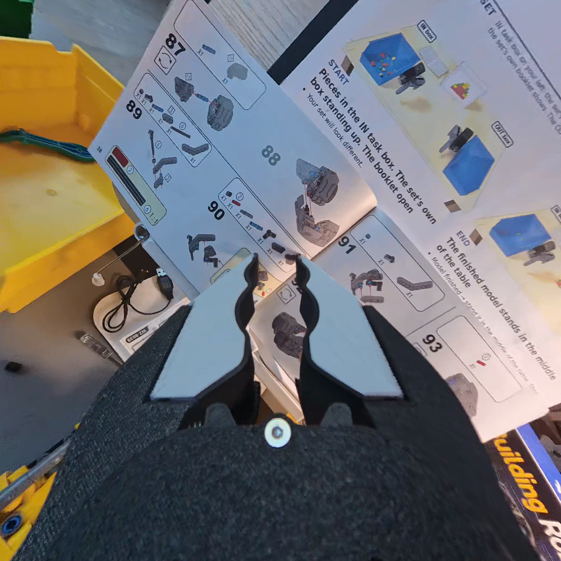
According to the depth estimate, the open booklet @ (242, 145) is 147 mm from the camera.
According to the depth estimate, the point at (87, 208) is 318 mm from the camera.
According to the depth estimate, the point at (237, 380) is 68 mm from the camera.
